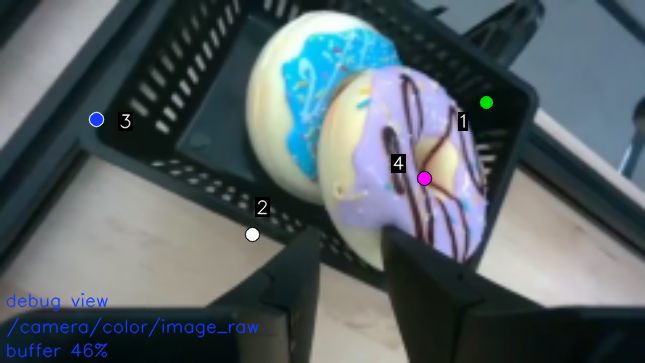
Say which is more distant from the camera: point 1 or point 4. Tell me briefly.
I think point 1.
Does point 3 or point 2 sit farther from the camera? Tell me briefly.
Point 2 is farther.
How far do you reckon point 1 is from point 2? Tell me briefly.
Just about 13.2 cm.
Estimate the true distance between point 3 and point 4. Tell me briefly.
Roughly 11.4 cm in a straight line.
